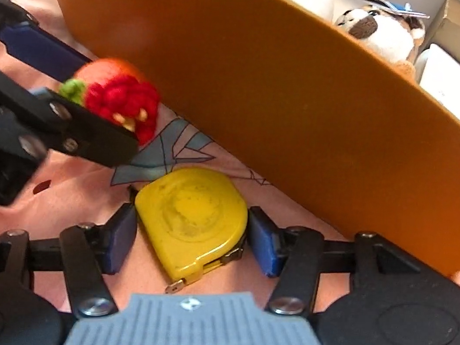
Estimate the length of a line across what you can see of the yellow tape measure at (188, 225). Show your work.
True size ≈ 4.2 cm
Opposite edges: (149, 240), (246, 205)
Size in pixels = √((246 - 149)² + (240 - 205)²) = 103 px
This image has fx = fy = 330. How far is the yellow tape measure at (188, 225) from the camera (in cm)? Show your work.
Distance = focal length × true size / size in pixels = 330 × 4.2 / 103 = 13.5 cm
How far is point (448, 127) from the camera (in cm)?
6.9
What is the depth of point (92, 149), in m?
0.12
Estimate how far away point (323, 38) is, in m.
0.08
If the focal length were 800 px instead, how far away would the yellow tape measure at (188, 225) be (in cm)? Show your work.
Distance = focal length × true size / size in pixels = 800 × 4.2 / 103 = 32.6 cm
